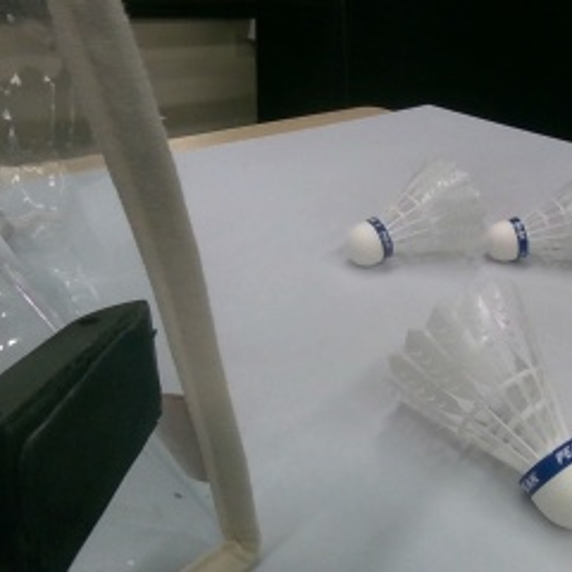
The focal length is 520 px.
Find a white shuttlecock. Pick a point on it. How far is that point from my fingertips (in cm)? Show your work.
Where the fingertips would meet: at (395, 320), depth ≈ 11.4 cm
White shuttlecock: at (468, 370), depth ≈ 17.9 cm
Ahead = object depth − fingertip depth = 17.9 − 11.4 = 6.5 cm
Right of the fingertips ≈ 3.1 cm
Down from the fingertips ≈ 2.2 cm
Total distance = √(ahead² + right² + down²) = √(6.5² + 3.1² + 2.2²) = 7.5 cm
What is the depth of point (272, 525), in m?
0.167
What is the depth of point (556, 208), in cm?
32.1
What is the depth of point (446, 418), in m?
0.187
